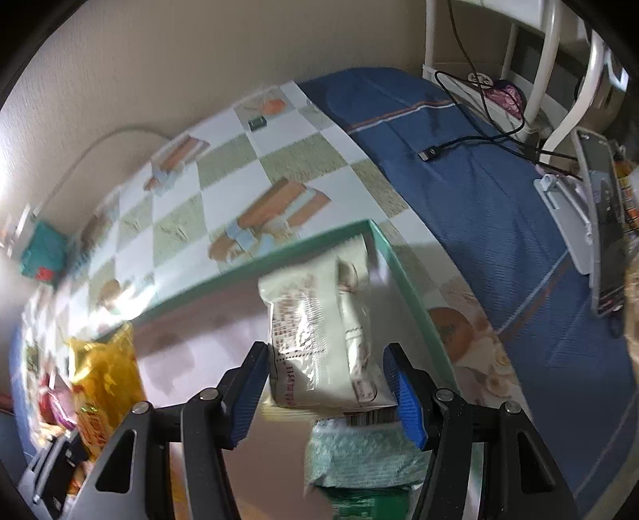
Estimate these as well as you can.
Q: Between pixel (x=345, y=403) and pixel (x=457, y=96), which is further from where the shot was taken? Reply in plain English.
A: For pixel (x=457, y=96) versus pixel (x=345, y=403), the deeper object is pixel (x=457, y=96).
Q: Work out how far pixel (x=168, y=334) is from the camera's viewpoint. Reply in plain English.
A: The camera is separated from pixel (x=168, y=334) by 6.4 in.
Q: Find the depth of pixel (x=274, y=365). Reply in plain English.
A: From where the picture was taken, pixel (x=274, y=365) is about 4.3 in away.
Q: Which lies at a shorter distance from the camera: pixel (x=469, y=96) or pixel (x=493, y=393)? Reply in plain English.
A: Looking at pixel (x=469, y=96) and pixel (x=493, y=393), the camera sits closer to pixel (x=493, y=393).
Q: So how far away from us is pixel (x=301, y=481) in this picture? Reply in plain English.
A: From the viewpoint of this photo, pixel (x=301, y=481) is 4.5 in away.
